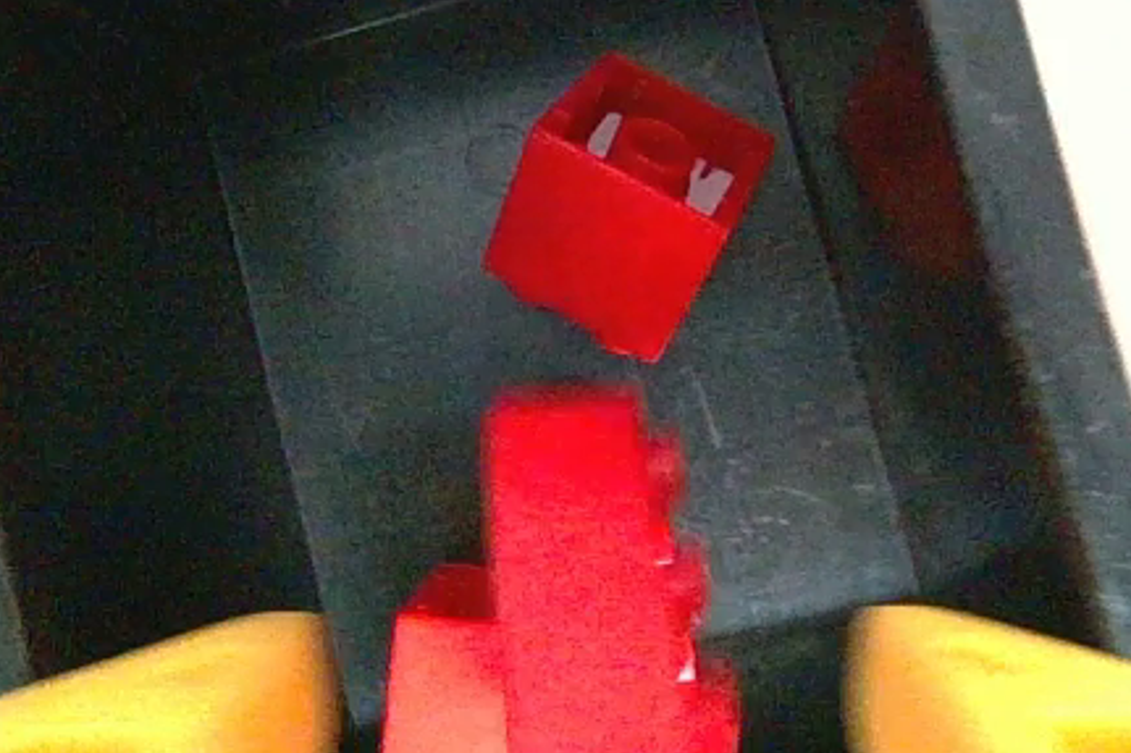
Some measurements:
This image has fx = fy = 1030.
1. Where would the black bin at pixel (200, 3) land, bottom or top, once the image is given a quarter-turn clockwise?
top
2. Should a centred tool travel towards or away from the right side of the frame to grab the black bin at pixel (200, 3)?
away from
